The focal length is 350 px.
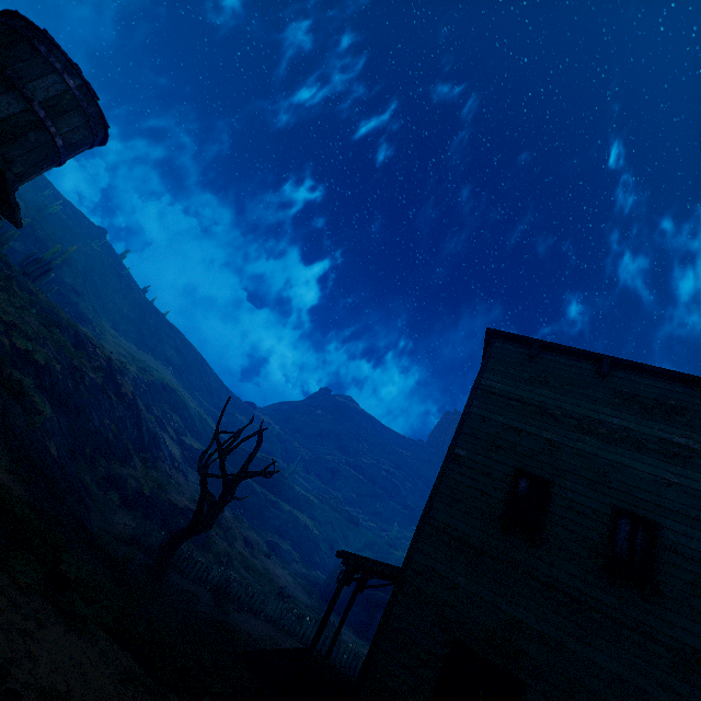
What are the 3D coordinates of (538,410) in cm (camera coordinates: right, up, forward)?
(502, -160, 937)

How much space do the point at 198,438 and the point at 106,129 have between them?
53.7m

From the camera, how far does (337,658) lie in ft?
51.9

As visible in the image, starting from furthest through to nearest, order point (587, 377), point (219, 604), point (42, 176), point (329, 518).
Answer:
point (42, 176) → point (329, 518) → point (219, 604) → point (587, 377)

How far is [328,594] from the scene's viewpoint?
115 ft

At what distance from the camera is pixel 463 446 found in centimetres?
917

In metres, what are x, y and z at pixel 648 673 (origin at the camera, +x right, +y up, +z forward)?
(5.18, -5.60, 6.09)

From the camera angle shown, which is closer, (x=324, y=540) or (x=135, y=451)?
(x=135, y=451)

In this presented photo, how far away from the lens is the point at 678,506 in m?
7.46

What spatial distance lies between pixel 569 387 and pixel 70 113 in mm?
13799

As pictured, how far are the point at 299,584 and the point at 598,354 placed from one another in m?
32.5

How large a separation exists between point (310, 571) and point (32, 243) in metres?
54.7

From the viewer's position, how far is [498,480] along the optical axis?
27.9 ft

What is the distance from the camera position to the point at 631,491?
780 centimetres

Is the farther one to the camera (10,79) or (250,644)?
(250,644)

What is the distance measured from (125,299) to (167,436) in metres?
45.9

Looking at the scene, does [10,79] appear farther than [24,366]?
No

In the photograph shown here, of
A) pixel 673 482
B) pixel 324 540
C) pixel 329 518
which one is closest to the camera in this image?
pixel 673 482

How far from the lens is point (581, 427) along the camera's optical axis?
349 inches

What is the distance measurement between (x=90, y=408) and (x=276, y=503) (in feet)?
121

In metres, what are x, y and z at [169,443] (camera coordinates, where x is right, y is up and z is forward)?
(-19.27, -9.84, 37.25)

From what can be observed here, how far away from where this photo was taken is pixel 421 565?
7746 mm

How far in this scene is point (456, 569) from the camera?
757 centimetres
